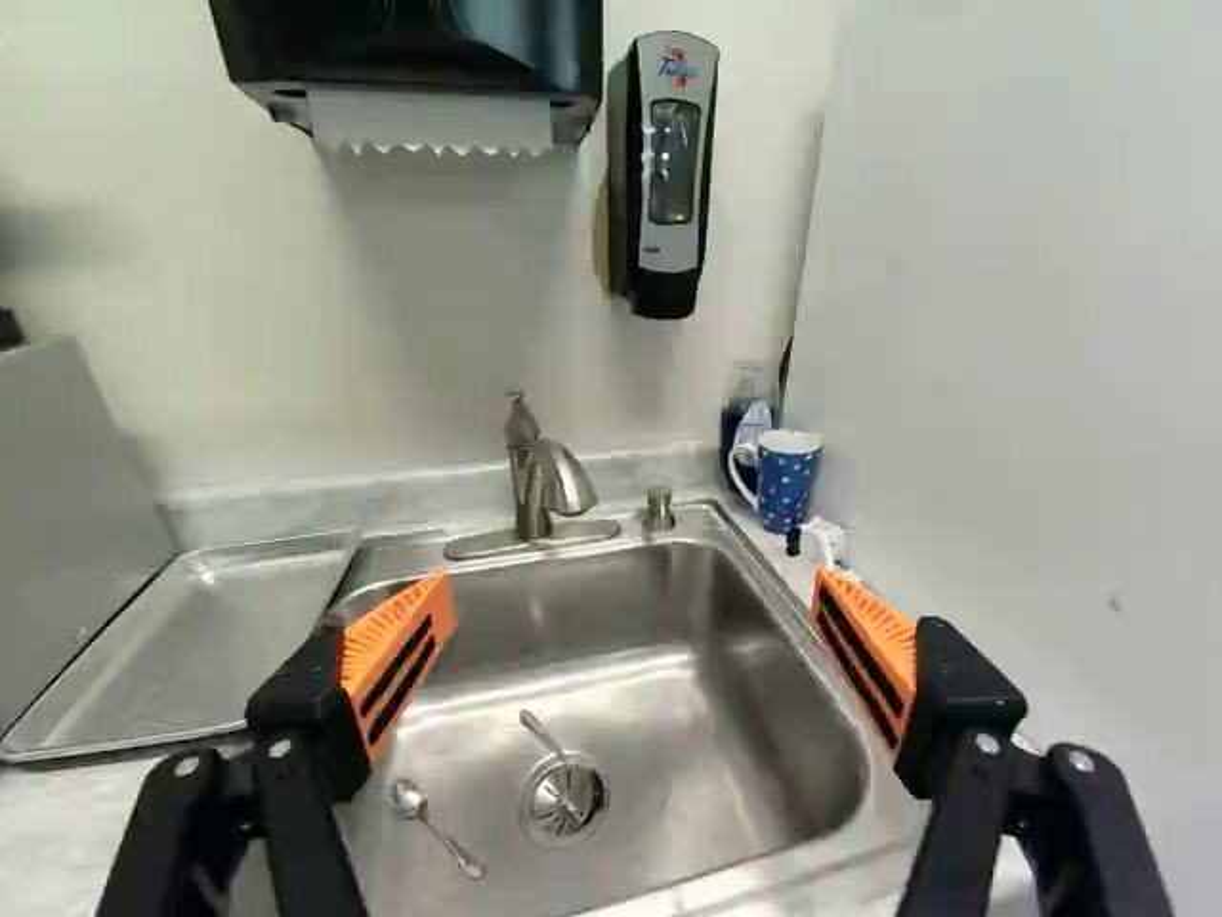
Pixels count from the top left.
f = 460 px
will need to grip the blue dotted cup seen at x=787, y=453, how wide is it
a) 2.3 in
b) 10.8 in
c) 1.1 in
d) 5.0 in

d

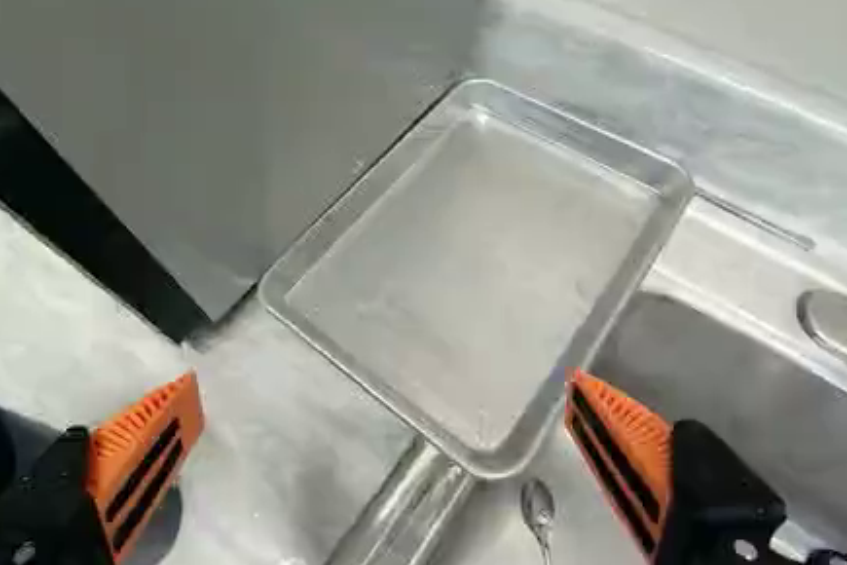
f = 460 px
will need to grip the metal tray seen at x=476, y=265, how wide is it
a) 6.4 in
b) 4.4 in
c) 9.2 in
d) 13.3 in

c

